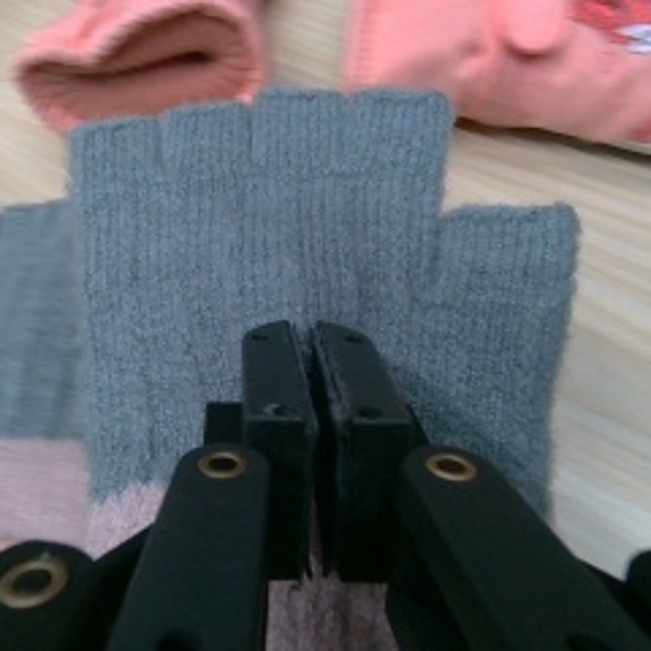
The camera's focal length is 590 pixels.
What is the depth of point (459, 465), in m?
0.070
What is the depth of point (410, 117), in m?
0.132
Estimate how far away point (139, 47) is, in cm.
21.2
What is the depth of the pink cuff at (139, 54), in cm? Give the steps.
True span ~ 9.1 cm
Opposite edges: (21, 74), (259, 34)
Apparent span = sqrt((259 - 21)**2 + (74 - 34)**2) = 241 px
Distance from the camera = focal length * true span / apparent span = 590 * 9.1 / 241 = 22.3 cm
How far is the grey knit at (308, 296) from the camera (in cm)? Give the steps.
True span ~ 9.8 cm
Opposite edges: (87, 291), (567, 303)
Apparent span = sqrt((567 - 87)**2 + (303 - 291)**2) = 480 px
Distance from the camera = focal length * true span / apparent span = 590 * 9.8 / 480 = 12.0 cm
